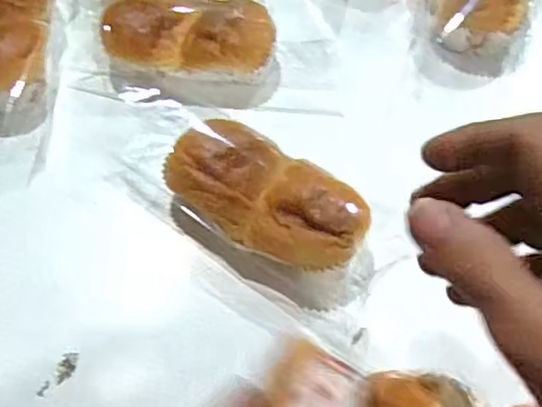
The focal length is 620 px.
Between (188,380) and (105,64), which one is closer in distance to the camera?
(188,380)

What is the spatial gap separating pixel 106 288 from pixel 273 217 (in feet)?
0.402

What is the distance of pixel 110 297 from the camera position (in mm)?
411

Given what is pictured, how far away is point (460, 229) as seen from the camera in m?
0.227

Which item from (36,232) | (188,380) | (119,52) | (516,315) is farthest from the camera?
(119,52)

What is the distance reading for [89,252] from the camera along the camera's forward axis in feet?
1.400

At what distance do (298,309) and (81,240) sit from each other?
0.158 meters

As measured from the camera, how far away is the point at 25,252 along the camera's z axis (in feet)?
1.388

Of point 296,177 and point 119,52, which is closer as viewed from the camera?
point 296,177

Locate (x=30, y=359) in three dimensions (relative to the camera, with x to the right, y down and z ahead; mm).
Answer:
(-153, 100, 387)

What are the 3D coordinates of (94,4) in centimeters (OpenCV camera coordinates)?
(-16.5, -18.6, 56.3)

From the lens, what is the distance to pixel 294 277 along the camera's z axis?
0.408 metres

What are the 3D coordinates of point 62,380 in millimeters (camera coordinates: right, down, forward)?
(-131, 111, 383)

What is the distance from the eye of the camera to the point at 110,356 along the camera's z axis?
391 mm

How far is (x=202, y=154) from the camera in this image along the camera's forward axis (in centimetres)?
41.8

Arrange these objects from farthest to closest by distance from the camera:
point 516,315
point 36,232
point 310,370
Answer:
point 36,232 → point 310,370 → point 516,315

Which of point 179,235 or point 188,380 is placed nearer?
point 188,380

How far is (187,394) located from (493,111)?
1.036ft

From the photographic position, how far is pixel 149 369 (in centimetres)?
38.8

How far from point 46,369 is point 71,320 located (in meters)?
0.034

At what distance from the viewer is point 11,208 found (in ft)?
1.448

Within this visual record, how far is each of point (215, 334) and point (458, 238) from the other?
0.706 ft

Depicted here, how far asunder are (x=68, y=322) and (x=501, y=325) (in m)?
0.285
